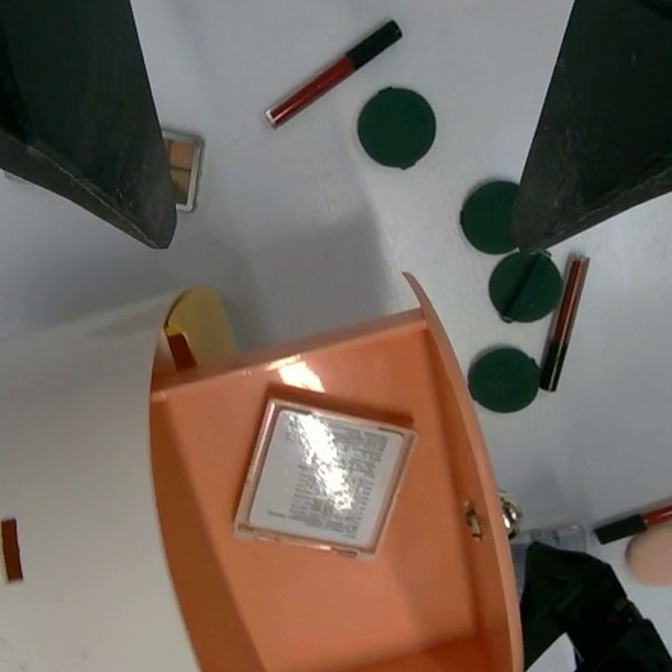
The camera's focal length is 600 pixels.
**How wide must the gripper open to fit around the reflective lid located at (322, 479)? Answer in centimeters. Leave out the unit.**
7.0

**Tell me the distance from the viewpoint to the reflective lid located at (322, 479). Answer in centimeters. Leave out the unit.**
26.8

